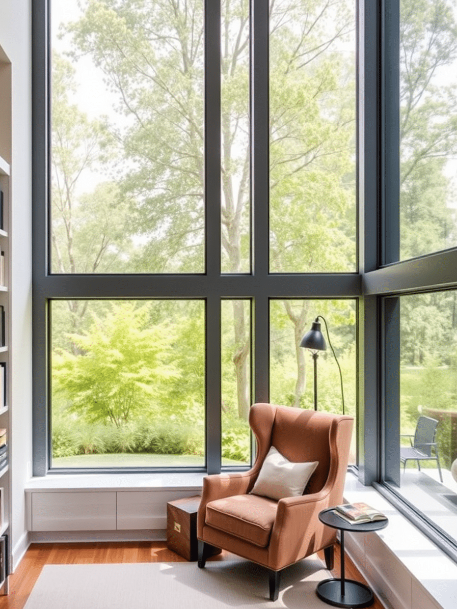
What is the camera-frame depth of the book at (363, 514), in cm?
333.2
